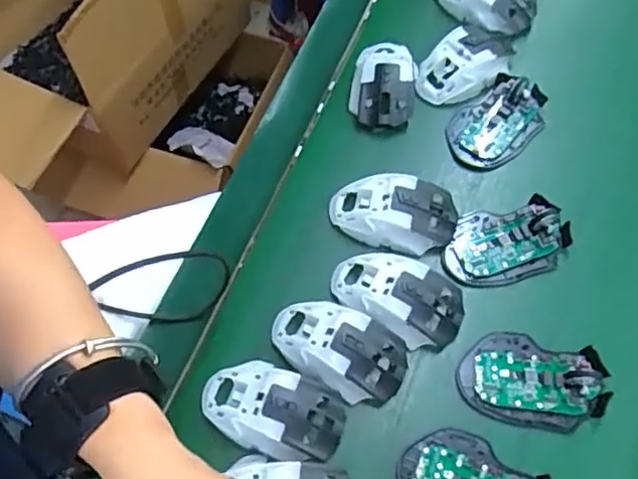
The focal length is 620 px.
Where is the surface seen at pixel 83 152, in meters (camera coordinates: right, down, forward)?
(-0.462, -0.170, 1.212)

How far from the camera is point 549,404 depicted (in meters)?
0.49

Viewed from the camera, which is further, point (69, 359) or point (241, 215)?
point (241, 215)

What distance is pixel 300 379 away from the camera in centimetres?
48.7

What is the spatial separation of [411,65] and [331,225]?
19.8 centimetres

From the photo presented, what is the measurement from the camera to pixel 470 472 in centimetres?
47.4

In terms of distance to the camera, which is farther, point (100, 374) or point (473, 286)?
point (473, 286)

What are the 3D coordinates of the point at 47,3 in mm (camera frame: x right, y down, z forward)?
(-562, -489, 1283)

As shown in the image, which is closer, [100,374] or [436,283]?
[100,374]

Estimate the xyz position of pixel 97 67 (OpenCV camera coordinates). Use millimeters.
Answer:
(-372, -288, 1039)

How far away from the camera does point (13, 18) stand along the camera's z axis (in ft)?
4.16

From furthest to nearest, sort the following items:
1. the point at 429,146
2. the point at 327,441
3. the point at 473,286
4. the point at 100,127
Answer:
the point at 100,127 → the point at 429,146 → the point at 473,286 → the point at 327,441

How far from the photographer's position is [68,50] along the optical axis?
0.95m

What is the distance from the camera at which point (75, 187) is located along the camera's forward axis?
4.105 feet

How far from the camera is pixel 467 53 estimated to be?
0.64 meters

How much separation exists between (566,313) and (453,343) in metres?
0.11

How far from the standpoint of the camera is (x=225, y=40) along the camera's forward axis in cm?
134.4

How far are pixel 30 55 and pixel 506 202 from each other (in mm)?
1124

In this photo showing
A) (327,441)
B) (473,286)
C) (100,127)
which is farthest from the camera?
(100,127)

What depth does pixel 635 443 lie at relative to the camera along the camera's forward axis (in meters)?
0.49

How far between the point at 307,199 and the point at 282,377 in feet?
0.62

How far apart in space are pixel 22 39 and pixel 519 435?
4.139ft

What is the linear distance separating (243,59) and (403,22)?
836 millimetres
